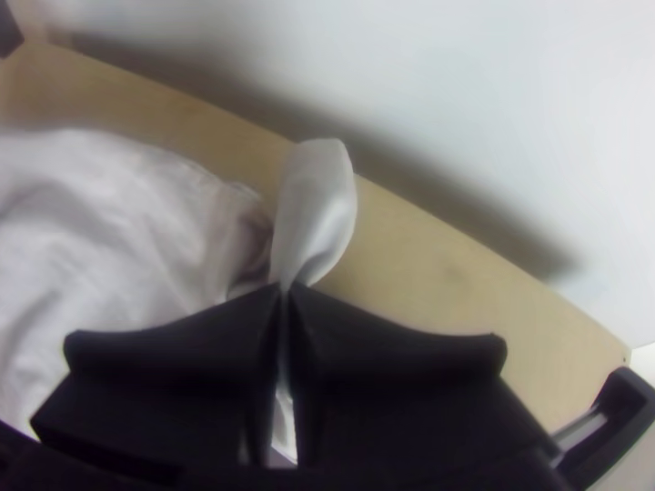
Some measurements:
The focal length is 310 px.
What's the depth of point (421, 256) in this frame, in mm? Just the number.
244
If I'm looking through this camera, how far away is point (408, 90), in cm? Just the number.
29.1
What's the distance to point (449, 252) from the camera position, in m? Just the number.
0.249
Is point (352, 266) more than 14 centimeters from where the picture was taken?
yep
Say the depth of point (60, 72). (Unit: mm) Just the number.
283
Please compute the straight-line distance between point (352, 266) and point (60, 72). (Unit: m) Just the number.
0.495
